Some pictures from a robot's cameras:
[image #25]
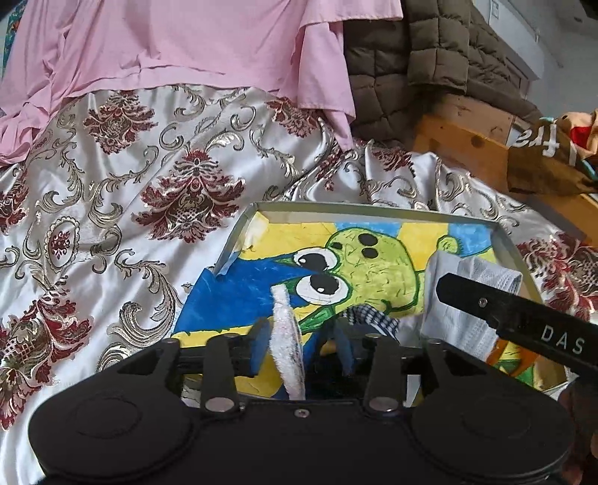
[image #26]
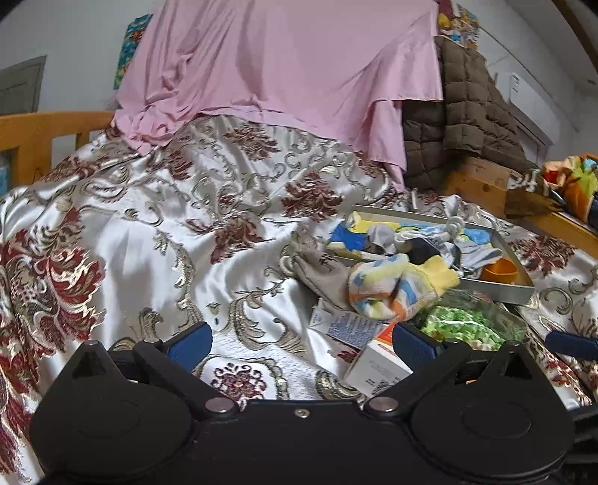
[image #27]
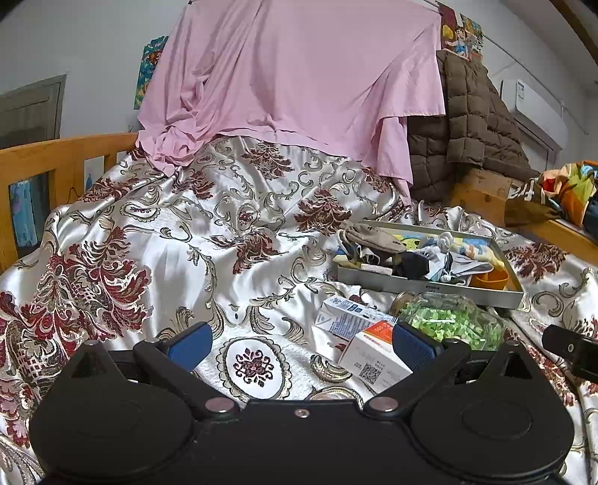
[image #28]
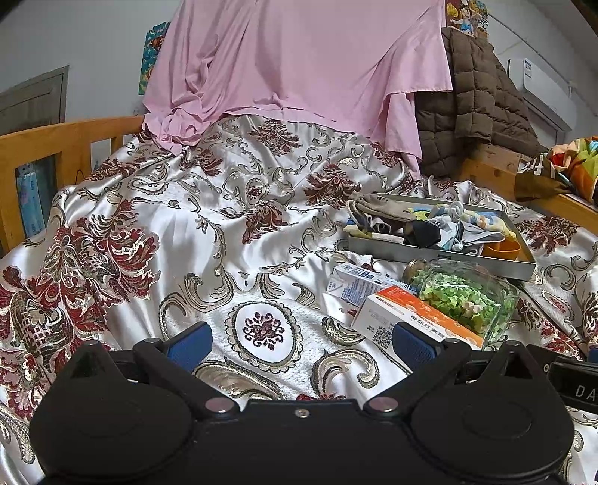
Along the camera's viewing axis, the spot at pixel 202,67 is 0.91 meters out.
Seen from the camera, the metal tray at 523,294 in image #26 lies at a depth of 0.35 meters.
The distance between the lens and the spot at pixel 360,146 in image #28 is 0.79 meters.
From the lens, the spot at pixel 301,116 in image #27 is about 1.06 meters away.
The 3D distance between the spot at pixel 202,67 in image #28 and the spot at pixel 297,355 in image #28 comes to 1.19 meters.
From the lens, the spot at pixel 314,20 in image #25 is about 0.48 meters away.
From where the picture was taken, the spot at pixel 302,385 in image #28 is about 0.19 meters away.
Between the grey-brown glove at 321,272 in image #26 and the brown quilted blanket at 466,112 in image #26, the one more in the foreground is the grey-brown glove.
